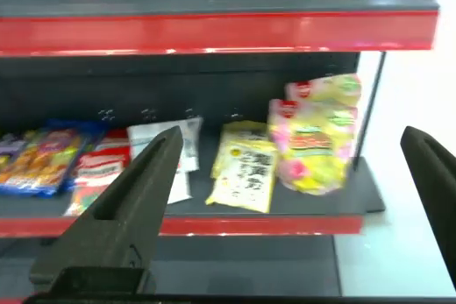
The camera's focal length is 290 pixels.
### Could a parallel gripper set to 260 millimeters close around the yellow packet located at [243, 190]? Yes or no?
yes

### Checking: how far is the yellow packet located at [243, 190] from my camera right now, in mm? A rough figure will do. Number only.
634

